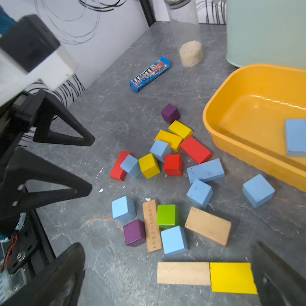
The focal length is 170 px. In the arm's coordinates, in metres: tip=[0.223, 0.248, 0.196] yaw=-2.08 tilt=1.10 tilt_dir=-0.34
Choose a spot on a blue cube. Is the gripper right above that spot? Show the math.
Blue cube: pixel (173, 239)
Going straight down, the gripper lands at: (208, 267)
Offset right in the picture ≈ -0.044 m
Offset up in the picture ≈ 0.032 m
Picture right, in the arm's axes = (cos(yaw), sin(yaw)) = (cos(-2.08), sin(-2.08)) = (-0.487, -0.873)
Picture up, in the arm's axes = (-sin(yaw), cos(yaw)) = (0.873, -0.487)
Move = offset right × picture right + offset up × picture up = -0.044 × (-0.487, -0.873) + 0.032 × (0.873, -0.487) = (0.049, 0.023) m
Target = tip + move = (0.223, 0.248) + (0.049, 0.023) = (0.272, 0.271) m
Distance to move = √(0.049² + 0.023²) = 0.054 m
Lined up (within 0.02 m)? 0.054 ≥ 0.02, so no
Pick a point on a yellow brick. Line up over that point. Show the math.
Yellow brick: pixel (231, 277)
Going straight down, the gripper lands at: (208, 267)
Offset right in the picture ≈ 0.028 m
Offset up in the picture ≈ -0.009 m
Picture right, in the arm's axes = (cos(yaw), sin(yaw)) = (cos(-2.08), sin(-2.08)) = (-0.487, -0.873)
Picture up, in the arm's axes = (-sin(yaw), cos(yaw)) = (0.873, -0.487)
Move = offset right × picture right + offset up × picture up = 0.028 × (-0.487, -0.873) + (-0.009) × (0.873, -0.487) = (-0.021, -0.020) m
Target = tip + move = (0.223, 0.248) + (-0.021, -0.020) = (0.202, 0.228) m
Distance to move = √((-0.021)² + (-0.020)²) = 0.029 m
Lined up to begin with (within 0.02 m)? 0.029 ≥ 0.02, so no
